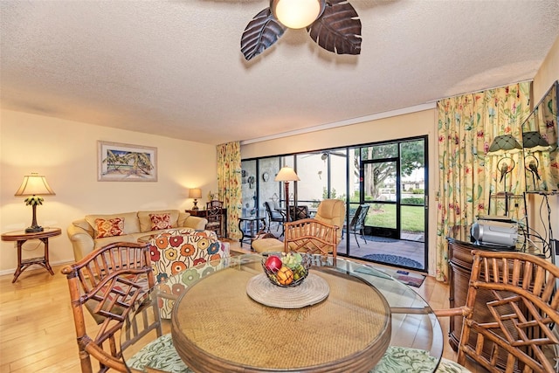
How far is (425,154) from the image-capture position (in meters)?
3.55

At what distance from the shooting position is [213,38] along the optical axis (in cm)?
193

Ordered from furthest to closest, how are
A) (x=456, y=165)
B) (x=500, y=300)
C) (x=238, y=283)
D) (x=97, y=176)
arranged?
(x=97, y=176) > (x=456, y=165) > (x=238, y=283) > (x=500, y=300)

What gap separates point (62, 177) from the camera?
13.6 ft

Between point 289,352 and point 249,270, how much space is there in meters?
0.96

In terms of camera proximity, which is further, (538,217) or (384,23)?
(538,217)

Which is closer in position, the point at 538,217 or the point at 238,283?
the point at 238,283

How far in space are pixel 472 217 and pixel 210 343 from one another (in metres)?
3.43

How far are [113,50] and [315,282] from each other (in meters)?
2.48

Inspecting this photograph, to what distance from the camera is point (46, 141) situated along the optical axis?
3.99 metres

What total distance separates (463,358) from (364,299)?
1.81ft

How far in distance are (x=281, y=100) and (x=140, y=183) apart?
366cm

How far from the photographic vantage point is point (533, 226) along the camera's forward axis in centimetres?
258

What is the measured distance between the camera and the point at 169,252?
75.3 inches

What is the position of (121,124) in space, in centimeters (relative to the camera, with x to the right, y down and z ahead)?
(-291, -114, 443)

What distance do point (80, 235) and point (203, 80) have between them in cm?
287

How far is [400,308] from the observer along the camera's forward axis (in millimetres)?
1318

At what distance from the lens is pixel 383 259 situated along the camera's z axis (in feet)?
13.7

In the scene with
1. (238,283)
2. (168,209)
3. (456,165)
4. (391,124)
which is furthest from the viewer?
(168,209)

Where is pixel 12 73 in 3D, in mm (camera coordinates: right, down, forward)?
(-2736, -1155, 2459)

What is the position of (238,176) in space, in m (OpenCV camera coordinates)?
(-1.01, -0.24, 5.95)

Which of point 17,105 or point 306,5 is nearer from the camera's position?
point 306,5

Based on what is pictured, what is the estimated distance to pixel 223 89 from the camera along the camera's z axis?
2.89 meters
